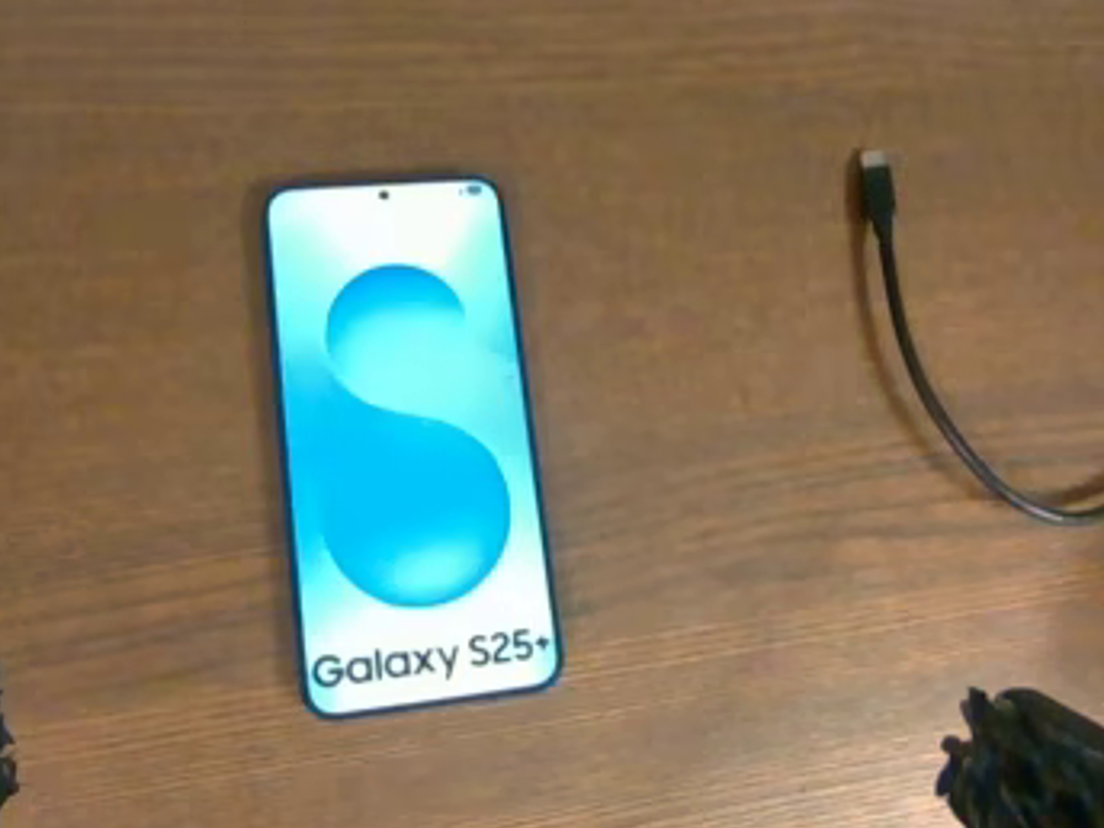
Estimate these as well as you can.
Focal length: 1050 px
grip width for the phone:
75 millimetres
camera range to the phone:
305 millimetres
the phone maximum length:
157 millimetres
